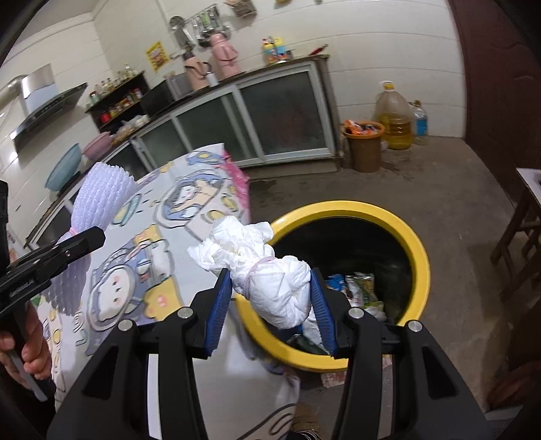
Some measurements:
Question: Say which is more distant from the camera: the surface at (291, 169) or the surface at (191, 242).
Answer: surface at (291, 169)

Question: Along the viewing direction, how far away is the surface at (163, 184) (m)? Round it. Digits only.
Answer: 0.56

Question: what depth is the yellow-rimmed trash bin near (419, 257) at
Use m. Round it. Digits only. Not visible? Then just say "null".
Answer: 0.22

Question: Is the oil jug or the surface at (170, 72) the nearer one? Not visible? Then just say "null".
Answer: oil jug

